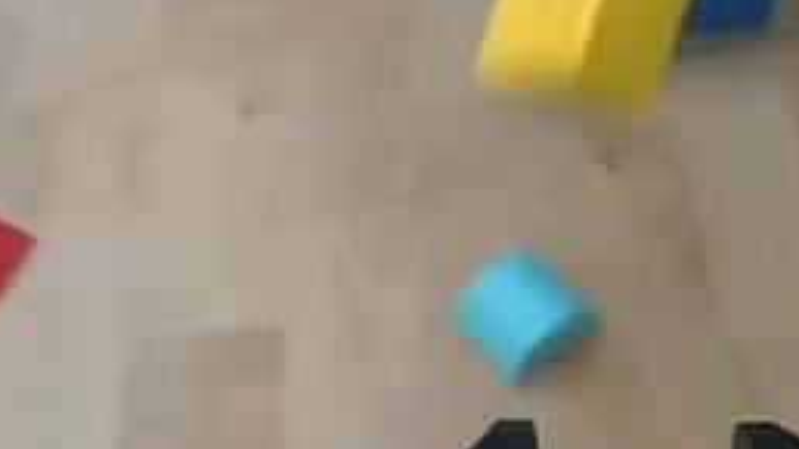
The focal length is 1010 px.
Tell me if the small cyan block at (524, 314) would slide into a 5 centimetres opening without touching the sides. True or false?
true
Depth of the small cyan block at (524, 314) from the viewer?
30.2 centimetres
